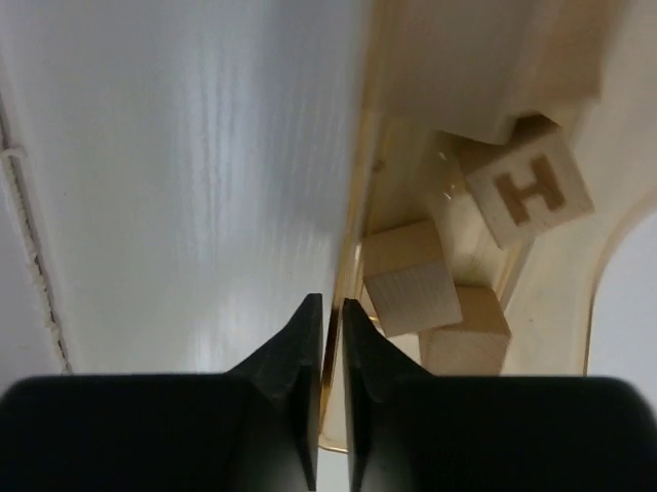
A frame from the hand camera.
what depth is pixel (x=589, y=435) at

Around 3.1 cm.

Is pixel (x=189, y=105) nearer to the point the photo was taken from than pixel (x=603, y=340)?

Yes.

Where along the depth axis is pixel (x=412, y=157), counting from the camera?

Somewhere near 15.1 cm.

Pixel (x=93, y=219) or pixel (x=578, y=104), farther from camera?

Pixel (x=93, y=219), by depth.

Please report the distance between the lens and pixel (x=347, y=22).

Close to 13.2 cm.

distance pixel (x=93, y=219) and pixel (x=189, y=105)

Estimated: 7.3 cm.

